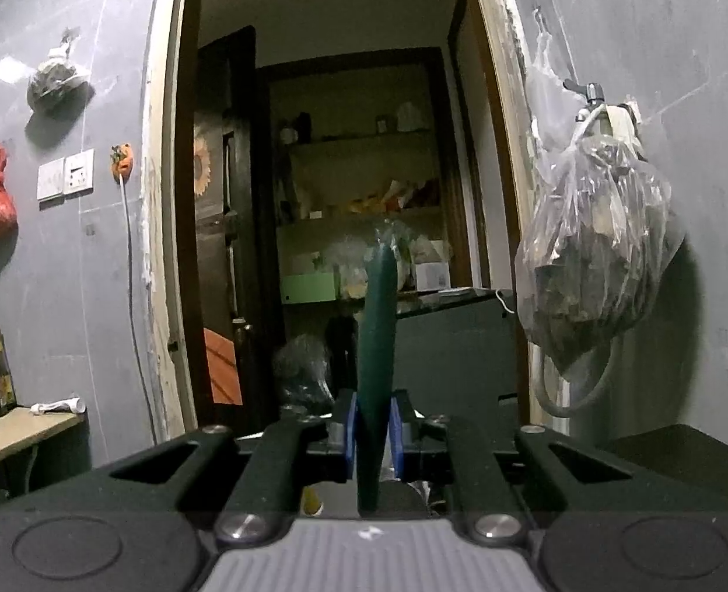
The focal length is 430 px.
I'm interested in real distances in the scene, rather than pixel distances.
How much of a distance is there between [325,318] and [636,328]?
4.854 feet

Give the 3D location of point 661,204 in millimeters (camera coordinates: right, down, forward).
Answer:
(337, -105, 403)

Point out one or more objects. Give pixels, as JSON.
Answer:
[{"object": "clear plastic bag", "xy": [592, 253]}, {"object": "dark green utensil handle", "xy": [378, 333]}]

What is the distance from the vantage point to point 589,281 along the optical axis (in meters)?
0.43

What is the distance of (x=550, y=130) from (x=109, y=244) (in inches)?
33.76

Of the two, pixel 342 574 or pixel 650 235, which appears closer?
pixel 342 574

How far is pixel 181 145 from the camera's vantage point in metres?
0.85

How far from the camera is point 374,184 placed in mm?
2002

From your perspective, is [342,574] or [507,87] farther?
[507,87]

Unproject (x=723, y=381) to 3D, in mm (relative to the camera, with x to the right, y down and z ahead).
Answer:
(442, 106, 393)

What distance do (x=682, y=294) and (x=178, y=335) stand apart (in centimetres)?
87.4

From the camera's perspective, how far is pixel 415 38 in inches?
74.00

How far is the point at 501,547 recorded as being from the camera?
0.05m

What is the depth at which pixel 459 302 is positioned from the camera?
112.8 centimetres

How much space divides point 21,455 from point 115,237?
1.711ft

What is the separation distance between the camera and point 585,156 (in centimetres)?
47.9

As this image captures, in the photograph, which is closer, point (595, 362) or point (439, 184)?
point (595, 362)

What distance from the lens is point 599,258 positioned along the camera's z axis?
0.43 m
